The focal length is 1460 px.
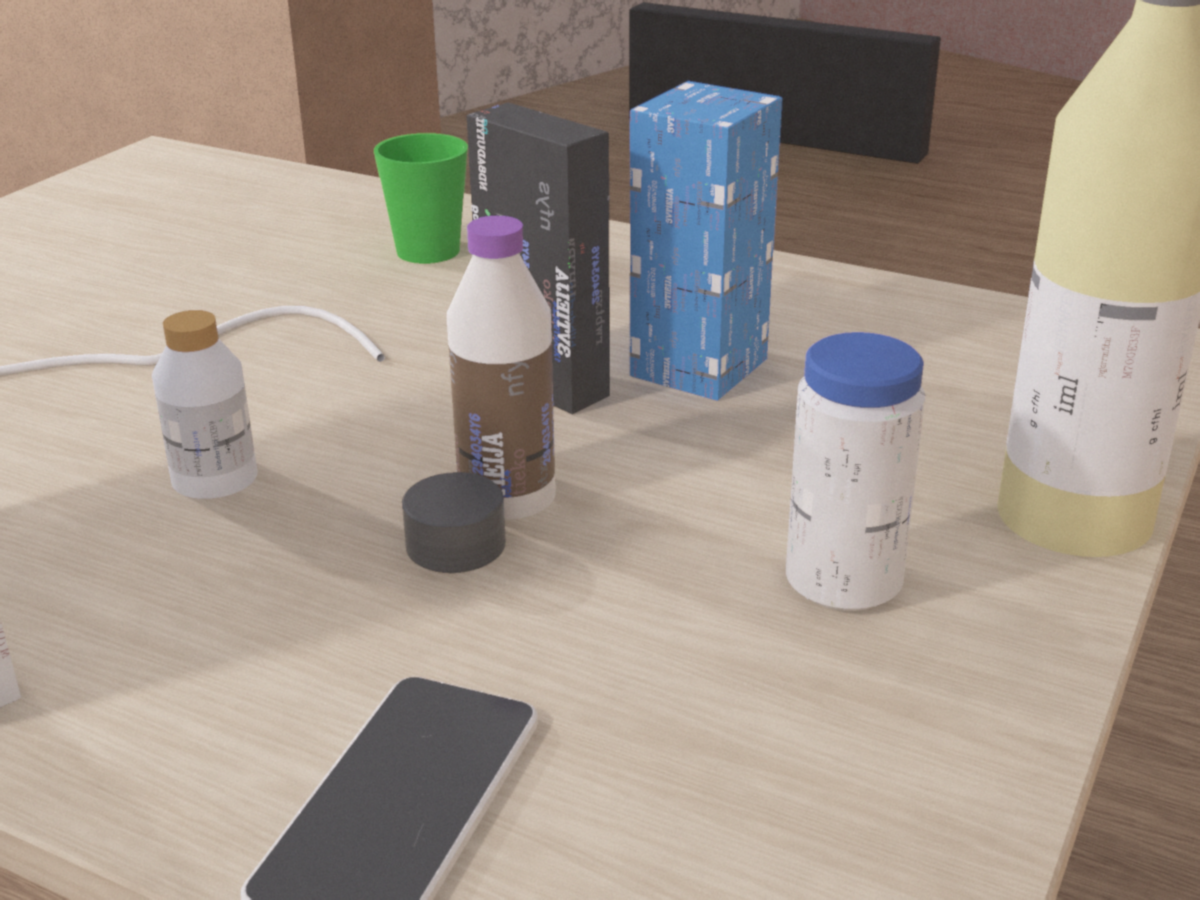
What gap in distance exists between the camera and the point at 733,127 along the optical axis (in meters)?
0.888

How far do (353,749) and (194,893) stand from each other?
9.6 centimetres

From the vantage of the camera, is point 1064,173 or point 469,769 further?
point 1064,173

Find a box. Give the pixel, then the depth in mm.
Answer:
(558, 230), 903 mm

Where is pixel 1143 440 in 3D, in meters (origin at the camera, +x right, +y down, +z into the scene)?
(0.290, -0.005, 0.781)

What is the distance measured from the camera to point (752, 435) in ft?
3.076

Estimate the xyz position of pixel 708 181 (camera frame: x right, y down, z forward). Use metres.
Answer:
(0.067, -0.166, 0.906)

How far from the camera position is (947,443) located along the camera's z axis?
3.041 feet

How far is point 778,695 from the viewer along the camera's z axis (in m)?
0.716

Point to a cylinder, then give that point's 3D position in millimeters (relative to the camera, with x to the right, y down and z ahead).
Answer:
(454, 522), at (-79, 39, 792)

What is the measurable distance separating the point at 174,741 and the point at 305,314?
0.473 metres

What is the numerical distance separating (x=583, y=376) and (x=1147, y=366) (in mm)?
355

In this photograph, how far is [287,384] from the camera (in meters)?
1.003

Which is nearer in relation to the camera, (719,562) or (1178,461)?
(719,562)

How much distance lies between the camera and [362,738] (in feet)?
2.226

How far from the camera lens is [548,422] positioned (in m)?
0.841

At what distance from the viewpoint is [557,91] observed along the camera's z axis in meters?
4.136

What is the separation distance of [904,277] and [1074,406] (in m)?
0.393

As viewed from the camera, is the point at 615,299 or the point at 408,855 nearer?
the point at 408,855
